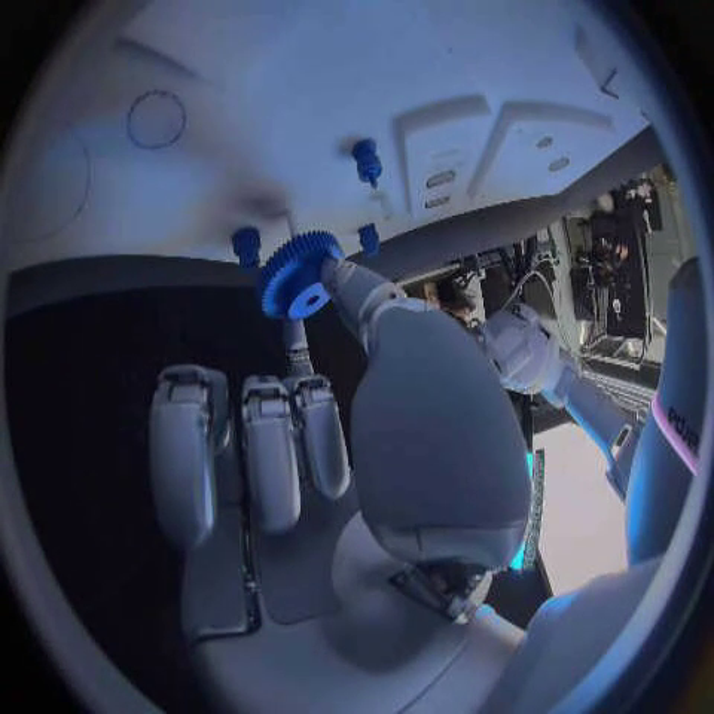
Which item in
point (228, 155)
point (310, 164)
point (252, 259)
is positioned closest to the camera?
point (228, 155)

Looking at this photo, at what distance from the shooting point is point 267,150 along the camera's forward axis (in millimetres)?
79

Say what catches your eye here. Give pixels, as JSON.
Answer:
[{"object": "board", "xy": [296, 91]}]

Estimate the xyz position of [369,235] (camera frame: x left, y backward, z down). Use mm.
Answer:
(-20, -199, -103)

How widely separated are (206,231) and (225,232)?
0.016 metres

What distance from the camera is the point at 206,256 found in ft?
0.464

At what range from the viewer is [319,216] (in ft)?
0.512

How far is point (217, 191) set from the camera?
0.290 ft

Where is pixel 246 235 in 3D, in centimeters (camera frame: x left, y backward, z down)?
(8.0, -13.0, -7.4)

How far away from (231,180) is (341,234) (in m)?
0.131

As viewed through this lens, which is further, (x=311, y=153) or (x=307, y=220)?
(x=307, y=220)

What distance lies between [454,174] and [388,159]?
5.7cm

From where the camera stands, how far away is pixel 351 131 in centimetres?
8.1

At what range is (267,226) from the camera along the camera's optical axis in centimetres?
14.3

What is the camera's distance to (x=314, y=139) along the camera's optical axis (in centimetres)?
8.1

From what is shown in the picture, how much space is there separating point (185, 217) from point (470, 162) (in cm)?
20.0

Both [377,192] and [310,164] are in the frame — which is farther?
[377,192]

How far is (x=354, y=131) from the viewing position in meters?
0.081
